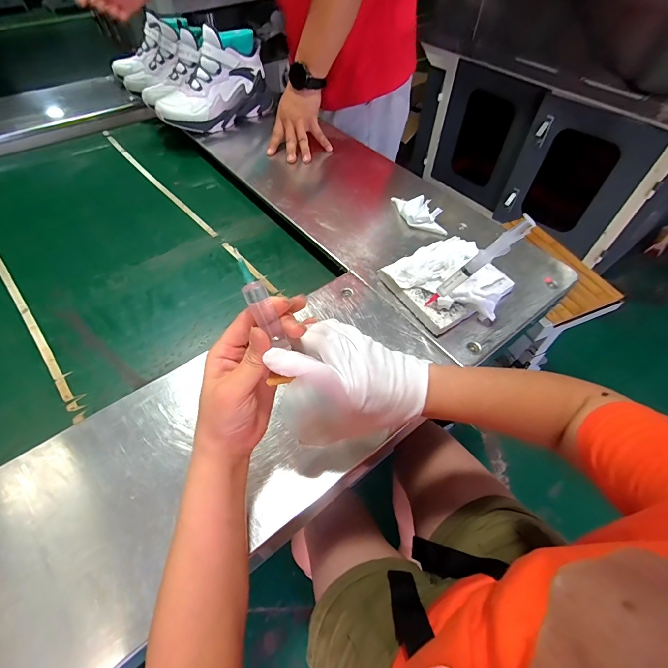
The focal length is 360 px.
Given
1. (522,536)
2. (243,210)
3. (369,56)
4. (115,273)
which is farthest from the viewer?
(369,56)

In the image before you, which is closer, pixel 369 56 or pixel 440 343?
pixel 440 343

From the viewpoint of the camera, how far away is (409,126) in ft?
6.140

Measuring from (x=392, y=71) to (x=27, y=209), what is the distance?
0.833 m

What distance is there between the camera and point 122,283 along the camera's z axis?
585mm

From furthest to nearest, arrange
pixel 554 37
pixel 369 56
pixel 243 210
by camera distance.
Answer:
pixel 554 37
pixel 369 56
pixel 243 210

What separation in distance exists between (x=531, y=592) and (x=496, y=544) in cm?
23.9

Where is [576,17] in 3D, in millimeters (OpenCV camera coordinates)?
(734, -956, 1093)

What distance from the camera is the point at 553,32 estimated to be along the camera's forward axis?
3.860ft

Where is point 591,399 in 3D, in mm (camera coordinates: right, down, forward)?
(251, 64, 353)

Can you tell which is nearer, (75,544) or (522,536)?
(75,544)

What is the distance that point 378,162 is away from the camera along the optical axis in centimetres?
79.4

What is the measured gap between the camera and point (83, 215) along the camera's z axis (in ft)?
2.272

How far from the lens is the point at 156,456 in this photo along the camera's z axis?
393mm

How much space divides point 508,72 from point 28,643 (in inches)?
74.81

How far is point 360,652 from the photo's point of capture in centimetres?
40.6

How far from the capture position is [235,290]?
1.885 ft

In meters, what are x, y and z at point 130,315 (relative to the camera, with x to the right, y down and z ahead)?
(-0.309, -0.029, 0.548)

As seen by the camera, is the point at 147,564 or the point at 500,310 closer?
the point at 147,564

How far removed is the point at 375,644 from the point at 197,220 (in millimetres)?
703

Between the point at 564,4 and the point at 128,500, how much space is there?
5.419 feet

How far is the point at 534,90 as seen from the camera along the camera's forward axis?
134.2cm

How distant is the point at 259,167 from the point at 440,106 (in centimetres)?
116.8
